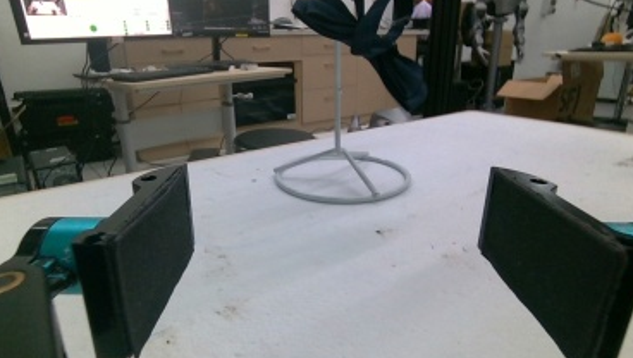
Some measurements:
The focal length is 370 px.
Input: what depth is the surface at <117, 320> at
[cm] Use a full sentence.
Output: In this image, the depth of the surface at <117, 320> is roughly 6.4 cm.
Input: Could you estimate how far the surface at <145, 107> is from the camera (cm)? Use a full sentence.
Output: The z-distance from the camera to the surface at <145, 107> is 239.4 cm.
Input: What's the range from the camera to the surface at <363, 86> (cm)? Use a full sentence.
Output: Seen from the camera, the surface at <363, 86> lies at a depth of 332.6 cm.
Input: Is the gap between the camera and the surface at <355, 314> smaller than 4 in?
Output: no
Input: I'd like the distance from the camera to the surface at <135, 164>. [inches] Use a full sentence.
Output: Seen from the camera, the surface at <135, 164> lies at a depth of 68.1 in.
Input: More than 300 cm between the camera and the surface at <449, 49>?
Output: no
